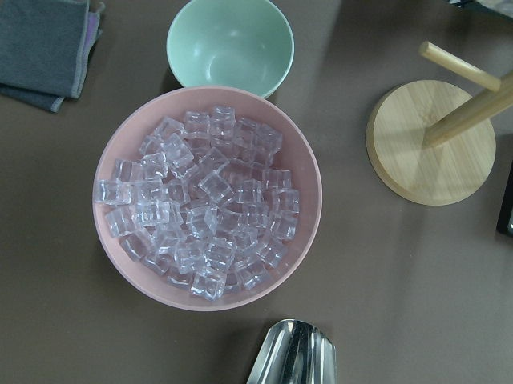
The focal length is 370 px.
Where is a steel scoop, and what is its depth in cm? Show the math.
Position in the image: (296, 355)
Endpoints: (260, 351), (335, 351)
Size in the image = 335 - 260 = 75 px
Actual size: about 7.7 cm
Distance = focal length * actual size / size in the image = 370 * 7.7 / 75 = 38.0 cm
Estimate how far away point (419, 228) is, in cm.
41.5
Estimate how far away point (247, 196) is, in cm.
37.3
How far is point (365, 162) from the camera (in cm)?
42.7
